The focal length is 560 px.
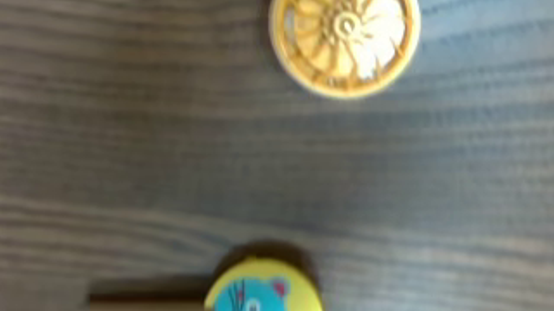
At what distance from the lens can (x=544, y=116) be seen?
21.3 cm

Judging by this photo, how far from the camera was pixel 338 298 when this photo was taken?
24.1 centimetres

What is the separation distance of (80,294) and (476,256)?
171 millimetres

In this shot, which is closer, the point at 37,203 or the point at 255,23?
the point at 255,23

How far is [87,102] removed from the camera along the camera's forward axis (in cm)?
23.0

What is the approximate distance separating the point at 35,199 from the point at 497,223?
0.19m

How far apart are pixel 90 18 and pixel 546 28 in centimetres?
17.3

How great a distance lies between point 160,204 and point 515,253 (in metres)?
0.15

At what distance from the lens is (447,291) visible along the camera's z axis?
0.773 feet

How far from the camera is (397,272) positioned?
0.24m

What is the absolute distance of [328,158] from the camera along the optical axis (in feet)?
0.74

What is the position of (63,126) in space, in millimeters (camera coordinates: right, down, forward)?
(-84, -11, 234)

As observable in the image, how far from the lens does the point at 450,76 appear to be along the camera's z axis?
0.701 feet

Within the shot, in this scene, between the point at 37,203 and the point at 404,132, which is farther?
the point at 37,203

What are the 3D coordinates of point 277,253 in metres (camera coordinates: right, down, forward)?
(0.001, 0.041, 0.238)

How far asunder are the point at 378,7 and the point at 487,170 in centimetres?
8.3

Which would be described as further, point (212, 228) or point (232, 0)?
point (212, 228)

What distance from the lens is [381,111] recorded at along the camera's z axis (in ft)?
0.72

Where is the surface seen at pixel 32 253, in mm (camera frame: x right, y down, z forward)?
(-102, 41, 249)

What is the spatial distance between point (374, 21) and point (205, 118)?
79 mm

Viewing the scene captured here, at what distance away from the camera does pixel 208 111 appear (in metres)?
0.23
